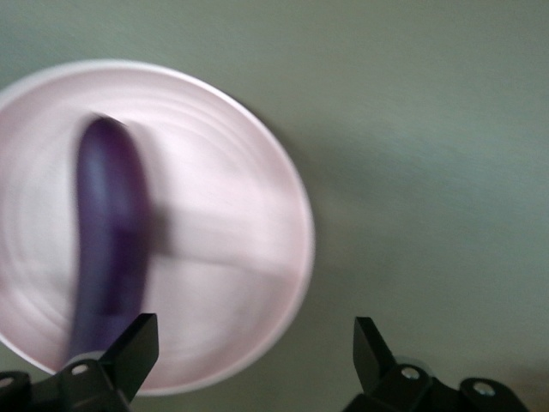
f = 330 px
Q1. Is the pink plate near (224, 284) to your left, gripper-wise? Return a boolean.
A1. True

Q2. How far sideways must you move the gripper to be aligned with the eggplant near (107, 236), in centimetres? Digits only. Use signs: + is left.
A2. 7.2

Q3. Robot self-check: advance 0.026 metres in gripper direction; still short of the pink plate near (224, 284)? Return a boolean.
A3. True

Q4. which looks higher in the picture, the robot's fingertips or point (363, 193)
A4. Point (363, 193)

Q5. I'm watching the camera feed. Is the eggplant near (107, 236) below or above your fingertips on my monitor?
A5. Above

